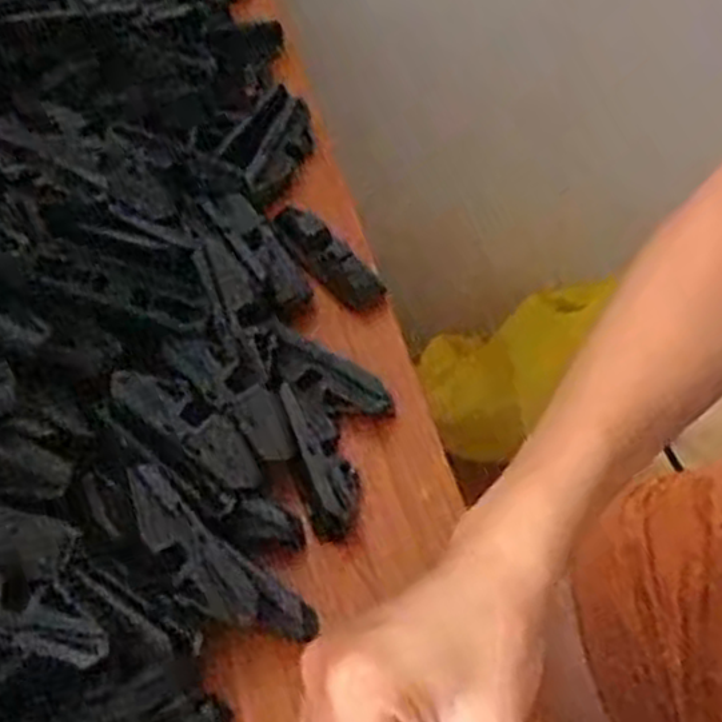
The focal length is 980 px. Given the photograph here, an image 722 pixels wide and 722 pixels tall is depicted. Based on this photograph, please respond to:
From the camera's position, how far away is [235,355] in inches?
16.32

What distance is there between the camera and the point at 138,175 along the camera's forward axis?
1.524 ft

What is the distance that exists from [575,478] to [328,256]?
0.179 m

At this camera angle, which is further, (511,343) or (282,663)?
(511,343)

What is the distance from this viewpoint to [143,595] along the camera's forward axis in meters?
0.345

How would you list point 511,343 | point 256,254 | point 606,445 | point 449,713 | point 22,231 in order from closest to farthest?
point 449,713
point 606,445
point 22,231
point 256,254
point 511,343

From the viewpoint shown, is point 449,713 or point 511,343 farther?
point 511,343

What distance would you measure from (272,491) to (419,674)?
0.114m

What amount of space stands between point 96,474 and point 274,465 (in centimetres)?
6.8

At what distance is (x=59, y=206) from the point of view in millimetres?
413

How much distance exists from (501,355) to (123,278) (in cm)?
63.6

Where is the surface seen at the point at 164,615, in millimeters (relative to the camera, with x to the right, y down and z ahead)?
(-69, 90, 346)

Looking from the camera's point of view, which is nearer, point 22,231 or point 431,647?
point 431,647

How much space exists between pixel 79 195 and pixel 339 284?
121 millimetres

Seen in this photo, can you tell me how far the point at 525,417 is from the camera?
39.35 inches

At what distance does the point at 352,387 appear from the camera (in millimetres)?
425

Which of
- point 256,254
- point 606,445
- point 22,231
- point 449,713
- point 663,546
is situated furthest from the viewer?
point 663,546

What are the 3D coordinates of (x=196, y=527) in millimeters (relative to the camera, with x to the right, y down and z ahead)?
(-59, 60, 355)

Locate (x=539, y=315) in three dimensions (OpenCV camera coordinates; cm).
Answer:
(18.4, -4.7, 100.4)

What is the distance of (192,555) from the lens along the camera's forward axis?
1.151 ft

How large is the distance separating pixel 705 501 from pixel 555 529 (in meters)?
0.254

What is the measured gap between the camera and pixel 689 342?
356mm

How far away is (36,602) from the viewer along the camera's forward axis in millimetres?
330
